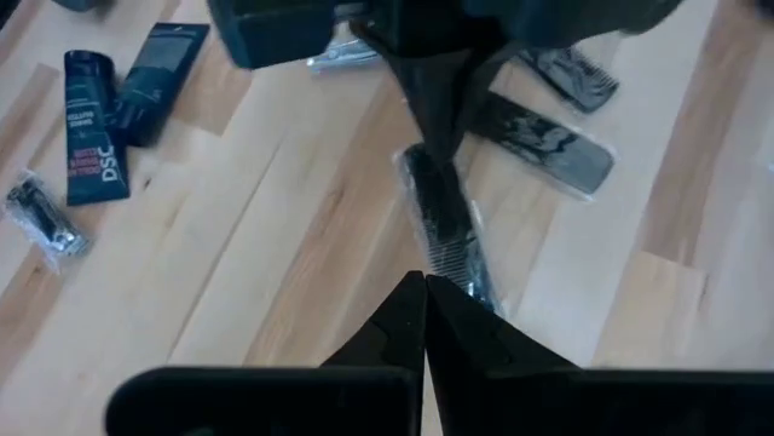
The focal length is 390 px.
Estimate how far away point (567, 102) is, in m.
0.239
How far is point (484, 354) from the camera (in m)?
0.062
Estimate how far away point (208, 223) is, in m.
0.254
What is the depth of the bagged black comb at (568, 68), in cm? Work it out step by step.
True span ≈ 3.0 cm
Opposite edges: (553, 89), (581, 53)
Span in the image = √((581 - 553)² + (89 - 53)²) = 46 px
Distance from the camera = focal length × true span / span in the image = 390 × 3.0 / 46 = 25.4 cm
